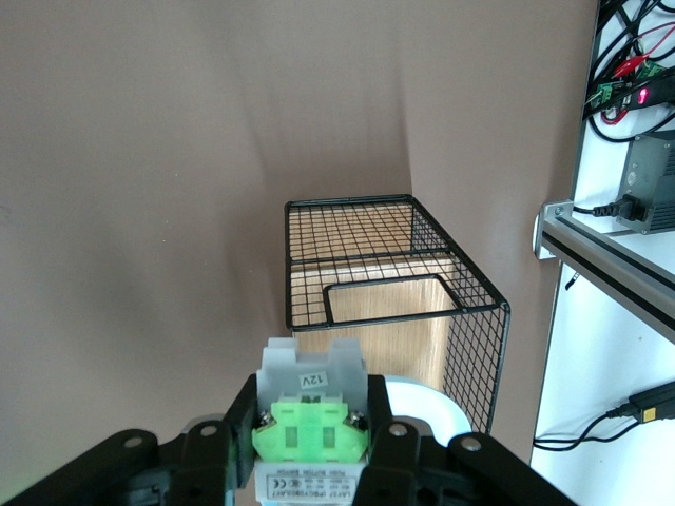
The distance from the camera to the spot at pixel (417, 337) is 0.393 m.
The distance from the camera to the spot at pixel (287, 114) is 0.453 m.
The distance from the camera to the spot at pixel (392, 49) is 0.436 m.
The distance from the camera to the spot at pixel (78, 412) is 0.595 m.
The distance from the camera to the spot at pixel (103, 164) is 0.451 m.
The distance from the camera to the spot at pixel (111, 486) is 0.097 m.
